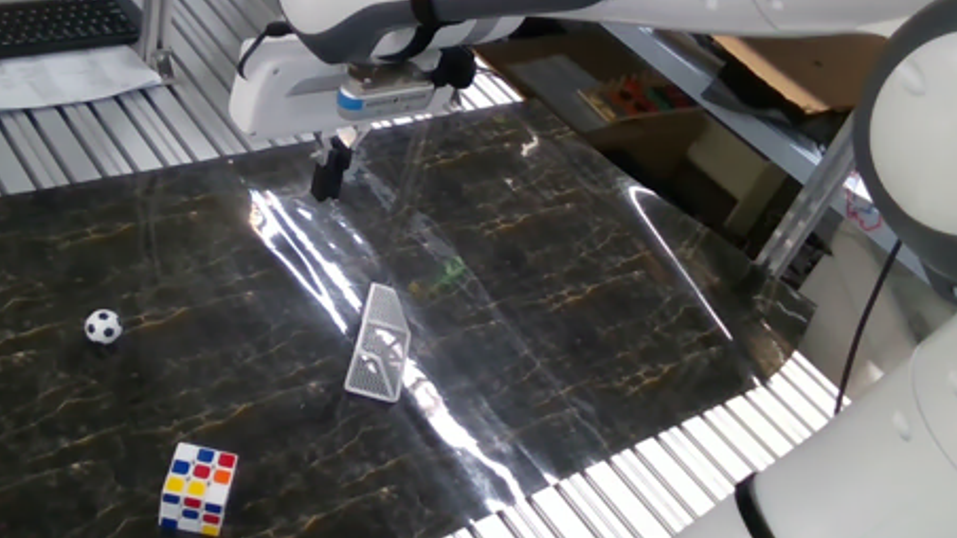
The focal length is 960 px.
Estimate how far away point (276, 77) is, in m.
0.725
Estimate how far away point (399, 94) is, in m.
0.810
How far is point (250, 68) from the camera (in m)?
0.725
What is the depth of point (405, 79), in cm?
80.6
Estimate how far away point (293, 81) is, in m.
0.738
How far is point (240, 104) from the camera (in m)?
0.747
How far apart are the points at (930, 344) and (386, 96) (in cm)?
49.1
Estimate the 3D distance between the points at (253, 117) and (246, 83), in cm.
2.6
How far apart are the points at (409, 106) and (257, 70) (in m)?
0.156
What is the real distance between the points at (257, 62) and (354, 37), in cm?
17.1
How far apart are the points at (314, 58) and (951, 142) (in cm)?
50.9
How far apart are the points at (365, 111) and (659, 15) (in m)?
0.372
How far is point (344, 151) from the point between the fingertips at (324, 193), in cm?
5.4
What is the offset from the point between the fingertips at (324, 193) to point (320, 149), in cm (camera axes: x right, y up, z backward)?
0.0, 3.3, 4.5
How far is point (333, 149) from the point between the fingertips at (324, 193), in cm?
5.8
